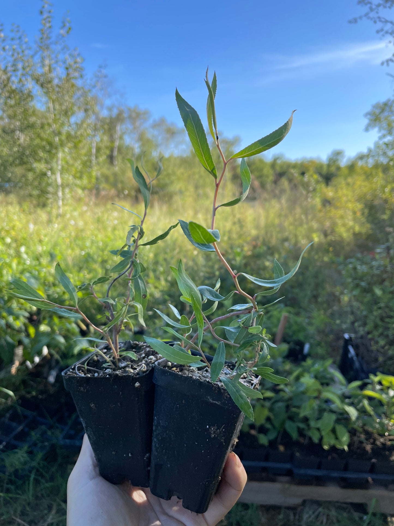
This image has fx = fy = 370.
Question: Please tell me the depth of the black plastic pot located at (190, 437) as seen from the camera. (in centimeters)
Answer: 29.7

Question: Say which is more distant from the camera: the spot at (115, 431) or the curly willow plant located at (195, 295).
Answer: spot at (115, 431)

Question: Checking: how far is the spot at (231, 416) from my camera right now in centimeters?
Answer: 27.9

